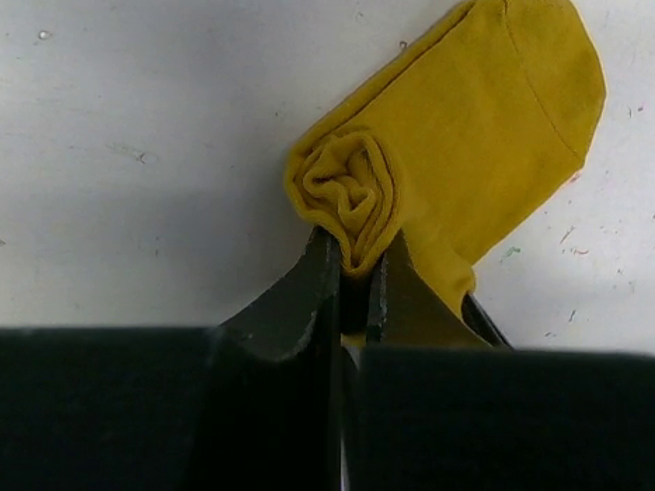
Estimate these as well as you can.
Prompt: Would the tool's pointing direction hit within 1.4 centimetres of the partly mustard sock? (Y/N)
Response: N

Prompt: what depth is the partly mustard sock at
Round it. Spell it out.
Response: seventeen centimetres

